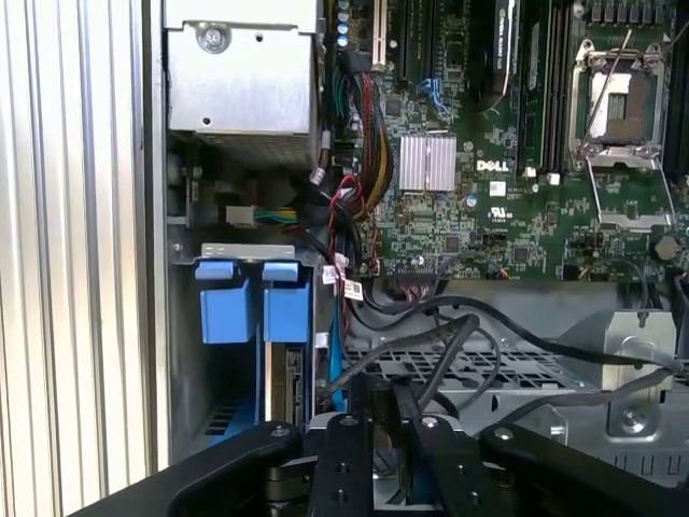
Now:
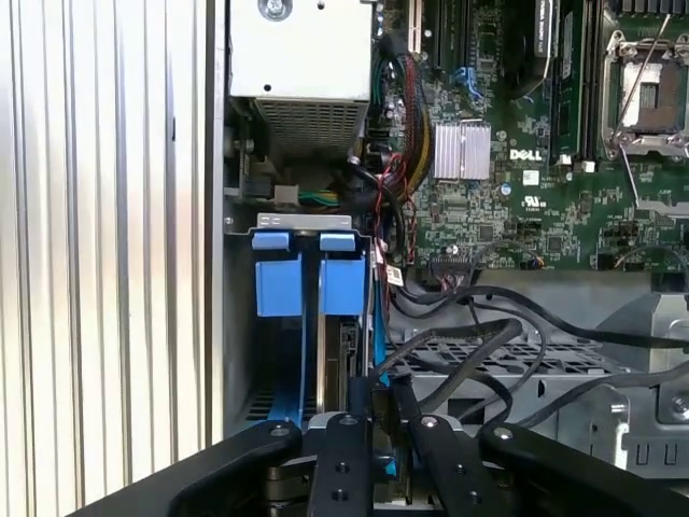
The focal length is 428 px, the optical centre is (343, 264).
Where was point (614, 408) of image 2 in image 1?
[553, 430]
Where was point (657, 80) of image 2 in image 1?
[626, 90]
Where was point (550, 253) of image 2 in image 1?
[516, 264]
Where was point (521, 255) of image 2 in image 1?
[487, 266]
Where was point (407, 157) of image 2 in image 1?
[364, 176]
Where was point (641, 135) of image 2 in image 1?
[608, 146]
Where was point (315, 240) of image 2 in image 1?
[261, 269]
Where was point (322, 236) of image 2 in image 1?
[266, 265]
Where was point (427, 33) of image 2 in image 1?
[393, 44]
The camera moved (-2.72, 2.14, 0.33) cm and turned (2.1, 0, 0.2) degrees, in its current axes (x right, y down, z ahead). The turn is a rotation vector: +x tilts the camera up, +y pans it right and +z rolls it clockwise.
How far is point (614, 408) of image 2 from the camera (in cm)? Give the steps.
Same point in image 1: (553, 430)
Lens distortion: small
With the camera's turn undone = (553, 430) rotated by (-2.1, 0, -0.2) degrees = (557, 448)
Shift in x = 557 - 614 = -57 px
Pixels from centre = 557 - 343 = 214 px
Depth = (focal length * move right - pixels from centre * move ahead) / shift = (428 * (-2.72) - 214 * 0.33) / (-57) = (-1164.16 - 70.62) / (-57) = -1234.78 / (-57) = 21.7 cm
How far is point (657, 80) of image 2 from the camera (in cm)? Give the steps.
Same point in image 1: (626, 90)
Lens distortion: small
With the camera's turn undone = (626, 90) rotated by (-2.1, 0, -0.2) degrees = (621, 107)
Shift in x = 621 - 657 = -36 px
Pixels from centre = 621 - 343 = 278 px
Depth = (focal length * move right - pixels from centre * move ahead) / shift = (428 * (-2.72) - 278 * 0.33) / (-36) = (-1164.16 - 91.74) / (-36) = -1255.9 / (-36) = 34.9 cm
